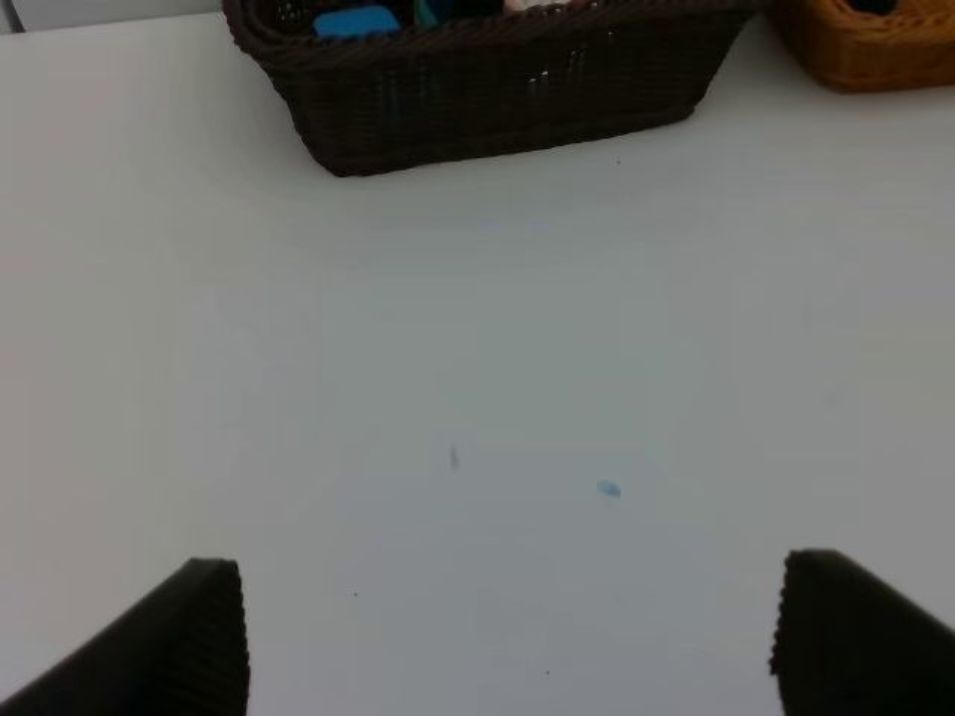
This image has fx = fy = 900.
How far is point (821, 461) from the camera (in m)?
0.418
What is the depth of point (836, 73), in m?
0.587
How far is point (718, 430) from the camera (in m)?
0.428
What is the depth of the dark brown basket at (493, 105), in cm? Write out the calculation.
Physical size: about 25.3 cm
Edge pixels: (275, 88), (706, 88)
Size in the image = 706 - 275 = 431 px
Distance from the camera = focal length * physical size / size in the image = 900 * 25.3 / 431 = 52.8 cm
